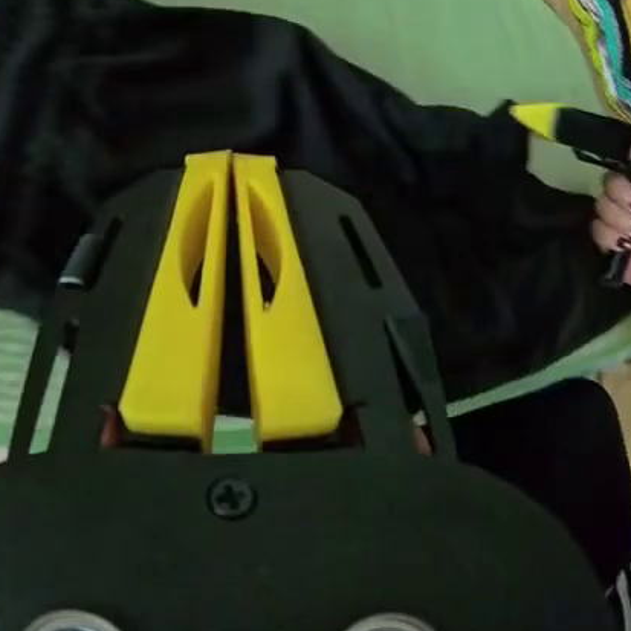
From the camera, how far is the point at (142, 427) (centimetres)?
6.6
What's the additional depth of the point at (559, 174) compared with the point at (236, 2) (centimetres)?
23.2
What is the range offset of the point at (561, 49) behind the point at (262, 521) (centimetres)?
47.1
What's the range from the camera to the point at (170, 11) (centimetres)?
15.4
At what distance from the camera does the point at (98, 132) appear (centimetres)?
14.5
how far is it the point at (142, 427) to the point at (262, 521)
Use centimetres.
2.5
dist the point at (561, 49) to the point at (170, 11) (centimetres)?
63.7
